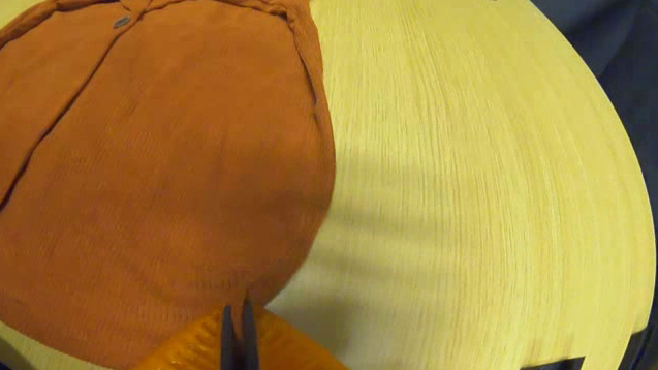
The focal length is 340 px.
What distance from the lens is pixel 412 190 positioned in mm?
199

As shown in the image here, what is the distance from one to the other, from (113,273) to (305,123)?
15.4 centimetres

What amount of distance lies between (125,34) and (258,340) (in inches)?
12.29

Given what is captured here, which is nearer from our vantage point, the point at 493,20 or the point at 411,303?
the point at 411,303

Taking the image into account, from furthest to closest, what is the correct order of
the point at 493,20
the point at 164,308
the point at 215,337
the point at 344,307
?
the point at 493,20, the point at 344,307, the point at 164,308, the point at 215,337

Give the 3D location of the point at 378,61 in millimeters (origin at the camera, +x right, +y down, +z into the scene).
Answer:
(48, -118, 266)

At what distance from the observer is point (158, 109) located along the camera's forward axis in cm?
19.8

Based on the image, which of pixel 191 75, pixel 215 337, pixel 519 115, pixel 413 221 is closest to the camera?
pixel 215 337

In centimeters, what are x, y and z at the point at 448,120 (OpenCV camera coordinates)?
(9.5, -5.3, 23.9)

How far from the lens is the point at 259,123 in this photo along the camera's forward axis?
20.5 centimetres

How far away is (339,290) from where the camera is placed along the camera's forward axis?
0.160m

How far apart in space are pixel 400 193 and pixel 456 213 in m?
0.040

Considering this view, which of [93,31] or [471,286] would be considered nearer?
[471,286]

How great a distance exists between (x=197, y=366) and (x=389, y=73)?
0.260 m

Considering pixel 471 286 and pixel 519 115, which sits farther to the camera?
pixel 519 115

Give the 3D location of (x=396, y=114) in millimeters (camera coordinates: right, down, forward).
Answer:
(51, -57, 234)

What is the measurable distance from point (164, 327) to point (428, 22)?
0.399 meters

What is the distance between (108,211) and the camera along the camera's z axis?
153 millimetres

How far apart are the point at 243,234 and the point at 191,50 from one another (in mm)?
186

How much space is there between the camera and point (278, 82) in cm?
22.9

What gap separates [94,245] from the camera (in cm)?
14.2

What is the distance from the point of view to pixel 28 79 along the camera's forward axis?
194mm

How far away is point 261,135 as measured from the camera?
0.657 ft
